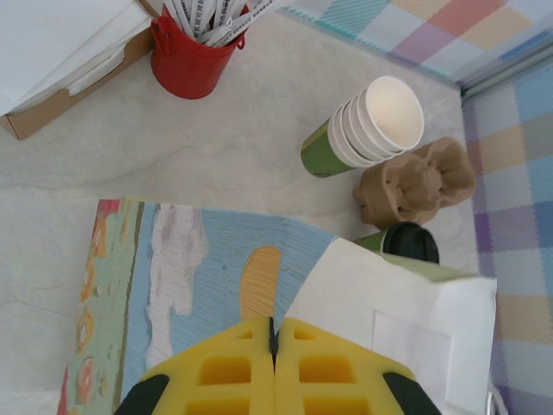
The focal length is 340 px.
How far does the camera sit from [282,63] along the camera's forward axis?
545mm

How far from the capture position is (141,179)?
41.1 cm

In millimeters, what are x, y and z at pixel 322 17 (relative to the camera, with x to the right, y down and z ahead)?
(92, -345, 609)

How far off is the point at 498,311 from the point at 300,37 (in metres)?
0.666

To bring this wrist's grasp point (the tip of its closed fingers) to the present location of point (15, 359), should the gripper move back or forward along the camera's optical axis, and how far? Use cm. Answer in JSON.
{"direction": "forward", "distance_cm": 23.1}

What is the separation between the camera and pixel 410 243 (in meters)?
0.424

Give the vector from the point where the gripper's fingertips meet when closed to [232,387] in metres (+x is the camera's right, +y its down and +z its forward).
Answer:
(-0.007, -0.004, -0.035)

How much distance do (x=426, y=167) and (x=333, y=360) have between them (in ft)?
1.699

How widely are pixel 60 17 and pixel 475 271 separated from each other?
76.2 centimetres

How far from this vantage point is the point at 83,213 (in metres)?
0.375

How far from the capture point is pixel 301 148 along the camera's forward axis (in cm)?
50.8

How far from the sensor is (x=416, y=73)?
705 mm

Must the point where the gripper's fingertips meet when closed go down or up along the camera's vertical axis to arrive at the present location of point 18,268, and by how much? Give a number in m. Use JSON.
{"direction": "down", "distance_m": 0.025}

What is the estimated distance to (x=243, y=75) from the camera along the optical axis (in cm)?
50.6

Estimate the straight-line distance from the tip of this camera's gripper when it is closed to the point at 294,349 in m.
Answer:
0.023

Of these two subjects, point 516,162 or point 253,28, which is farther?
point 516,162

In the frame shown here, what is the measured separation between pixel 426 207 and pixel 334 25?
1.234ft

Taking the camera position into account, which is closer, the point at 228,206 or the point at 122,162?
the point at 122,162

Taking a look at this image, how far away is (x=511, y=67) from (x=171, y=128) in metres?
0.712

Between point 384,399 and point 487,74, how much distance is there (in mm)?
894

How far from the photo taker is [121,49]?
378 mm

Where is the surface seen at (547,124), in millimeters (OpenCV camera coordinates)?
(543, -166, 661)

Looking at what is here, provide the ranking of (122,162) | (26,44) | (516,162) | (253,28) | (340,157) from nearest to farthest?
(26,44) < (122,162) < (340,157) < (253,28) < (516,162)

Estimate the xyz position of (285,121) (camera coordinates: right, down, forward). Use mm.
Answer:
(22, -134, 524)

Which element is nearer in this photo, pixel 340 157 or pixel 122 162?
pixel 122 162

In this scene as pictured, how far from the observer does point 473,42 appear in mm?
664

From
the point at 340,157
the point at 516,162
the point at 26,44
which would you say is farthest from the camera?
the point at 516,162
